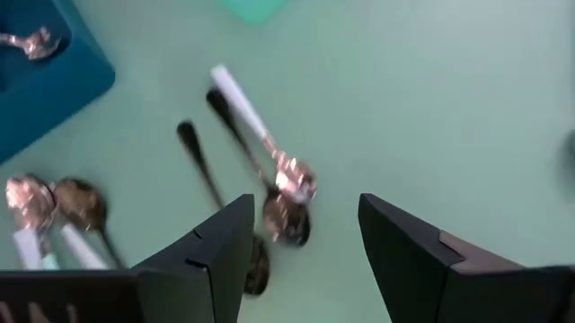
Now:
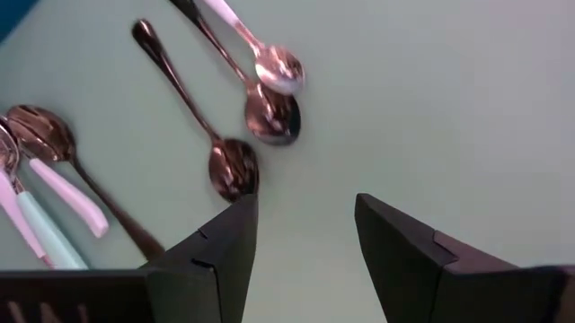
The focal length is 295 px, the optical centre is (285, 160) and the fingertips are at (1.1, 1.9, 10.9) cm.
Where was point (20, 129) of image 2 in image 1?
[64, 199]
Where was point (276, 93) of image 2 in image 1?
[291, 202]
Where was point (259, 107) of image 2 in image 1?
[277, 211]
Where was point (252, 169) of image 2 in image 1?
[265, 269]
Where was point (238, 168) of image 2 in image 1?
[254, 265]
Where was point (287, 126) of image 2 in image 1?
[300, 234]
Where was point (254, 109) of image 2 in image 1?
[273, 212]
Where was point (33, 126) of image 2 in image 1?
[76, 198]
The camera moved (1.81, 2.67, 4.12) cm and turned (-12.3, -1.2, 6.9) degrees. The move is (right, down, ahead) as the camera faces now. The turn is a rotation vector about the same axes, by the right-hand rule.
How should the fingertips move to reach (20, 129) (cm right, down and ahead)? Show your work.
In image 1: (64, 199)
Lens distortion: small
With the camera's turn undone = (64, 199) rotated by (12.3, 1.2, -6.9) degrees = (79, 161)
Shift in x = 79 − 20 = 59 px
Pixels from centre = 79 − 285 = -206 px
Depth = (focal length × move right − pixels from centre × move ahead) ÷ shift = (295 × 1.81 − (-206) × 4.12) ÷ 59 = (533.95 − (-848.72)) ÷ 59 = 1382.67 ÷ 59 = 23.4 cm
Right of the camera ≈ -21.4 cm
Down from the camera ≈ -2.5 cm
Offset = (right, down, depth) − fingertips = (-21.4, -2.5, 23.4) − (1.1, 1.9, 10.9) = (-22.5, -4.4, 12.5) cm
Would closing now pinch that exact spot? no
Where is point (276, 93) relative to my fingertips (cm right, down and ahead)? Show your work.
In image 1: (291, 202)
Lens distortion: small
With the camera's turn undone = (291, 202) rotated by (12.3, 1.2, -6.9) degrees = (298, 137)
Shift in y = 137 − 93 = 44 px
Pixels from centre = 137 − 160 = -23 px
Depth = (focal length × move down − pixels from centre × move ahead) ÷ shift = (295 × 2.67 − (-23) × 4.12) ÷ 44 = (787.65 − (-94.76)) ÷ 44 = 882.41 ÷ 44 = 20.1 cm
Right of the camera = (x − centre x) × depth ÷ focal length = (276 − 285) × 20.1 ÷ 295 = -0.6 cm
Down from the camera = (y − centre y) × depth ÷ focal length = (93 − 160) × 20.1 ÷ 295 = -4.6 cm
Offset = (right, down, depth) − fingertips = (-0.6, -4.6, 20.1) − (1.1, 1.9, 10.9) = (-1.7, -6.5, 9.2) cm
Would closing now pinch that exact spot? no
